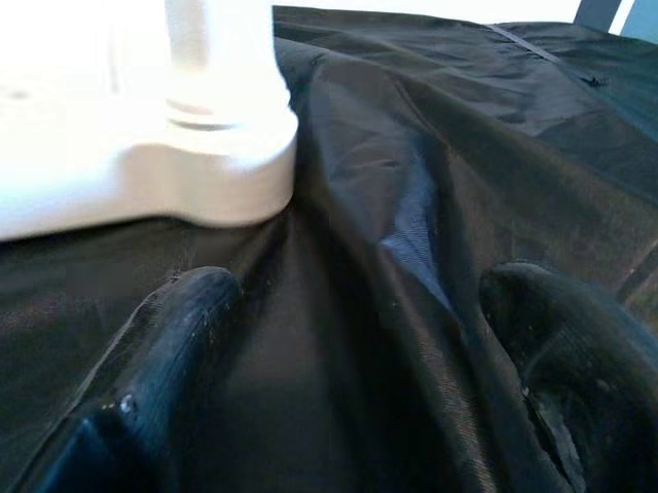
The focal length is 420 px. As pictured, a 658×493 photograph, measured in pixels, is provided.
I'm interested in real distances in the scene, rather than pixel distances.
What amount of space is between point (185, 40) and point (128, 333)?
0.101 m

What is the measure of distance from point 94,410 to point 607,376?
73 millimetres

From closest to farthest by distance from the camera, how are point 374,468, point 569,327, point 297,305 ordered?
point 569,327 → point 374,468 → point 297,305

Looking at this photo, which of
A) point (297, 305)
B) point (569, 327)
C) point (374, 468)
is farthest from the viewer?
point (297, 305)

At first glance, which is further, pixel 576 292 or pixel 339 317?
pixel 339 317

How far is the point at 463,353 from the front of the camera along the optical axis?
0.345 ft

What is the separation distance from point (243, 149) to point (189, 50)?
0.114ft

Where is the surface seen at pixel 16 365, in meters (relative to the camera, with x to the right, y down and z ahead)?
(-0.081, 0.032, 0.109)

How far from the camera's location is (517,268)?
0.088 metres

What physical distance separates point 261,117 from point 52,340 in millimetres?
95

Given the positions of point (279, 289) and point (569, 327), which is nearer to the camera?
point (569, 327)

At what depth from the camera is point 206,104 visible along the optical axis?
0.455 feet

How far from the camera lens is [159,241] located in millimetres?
151

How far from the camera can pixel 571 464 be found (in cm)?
6.8

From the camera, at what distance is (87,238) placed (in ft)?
0.490

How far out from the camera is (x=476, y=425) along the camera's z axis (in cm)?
9.0

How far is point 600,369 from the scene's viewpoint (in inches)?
2.47

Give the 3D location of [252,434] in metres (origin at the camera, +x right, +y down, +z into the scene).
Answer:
(-0.018, 0.046, 0.100)

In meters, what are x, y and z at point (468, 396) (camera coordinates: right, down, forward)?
(0.033, 0.036, 0.097)

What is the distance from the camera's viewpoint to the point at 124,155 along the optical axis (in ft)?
0.478

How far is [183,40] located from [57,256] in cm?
8.4

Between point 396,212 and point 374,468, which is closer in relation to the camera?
point 374,468
